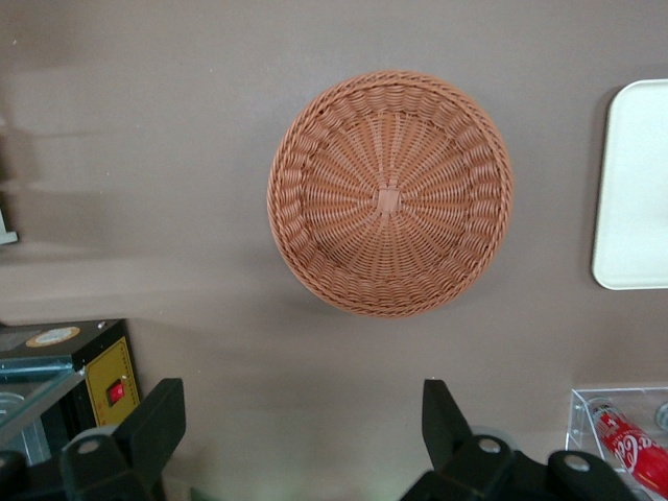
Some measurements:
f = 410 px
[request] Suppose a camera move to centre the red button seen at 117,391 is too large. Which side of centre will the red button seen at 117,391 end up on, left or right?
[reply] Right
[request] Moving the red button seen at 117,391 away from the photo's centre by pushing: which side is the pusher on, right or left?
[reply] Right
